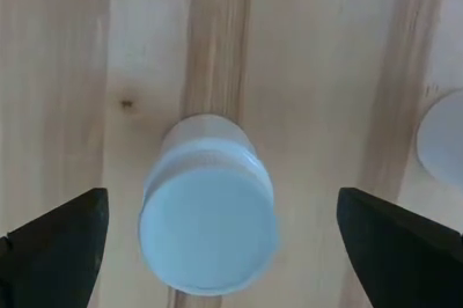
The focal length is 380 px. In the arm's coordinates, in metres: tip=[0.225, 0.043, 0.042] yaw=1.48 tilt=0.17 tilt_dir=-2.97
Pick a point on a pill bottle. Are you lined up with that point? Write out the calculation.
Pill bottle: pixel (207, 219)
Spot straight below the gripper: (232, 209)
Gap right in the picture ~ -0.007 m
Gap up in the picture ~ 0.004 m
Picture right, in the arm's axes = (cos(yaw), sin(yaw)) = (cos(1.48), sin(1.48)) = (0.091, 0.996)
Picture up, in the arm's axes = (-sin(yaw), cos(yaw)) = (-0.996, 0.091)
Move = gap right * picture right + gap up * picture up = -0.007 * (0.091, 0.996) + 0.004 * (-0.996, 0.091) = (-0.005, -0.007) m
Target = tip + move = (0.225, 0.043) + (-0.005, -0.007) = (0.220, 0.036) m
Distance to move = sqrt((-0.005)**2 + (-0.007)**2) = 0.009 m
Lined up (within 0.02 m)? 0.009 < 0.02, so yes
